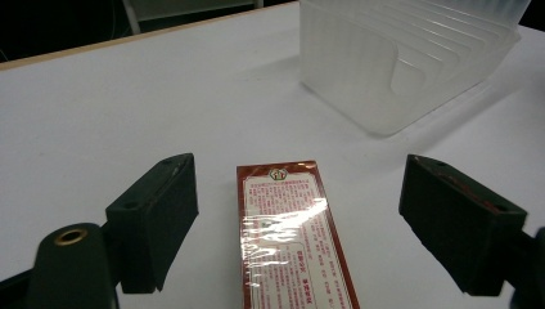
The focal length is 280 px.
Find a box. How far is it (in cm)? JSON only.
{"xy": [296, 276], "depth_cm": 14.8}
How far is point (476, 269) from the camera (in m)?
0.069
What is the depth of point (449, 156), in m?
0.249
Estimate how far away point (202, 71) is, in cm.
33.9
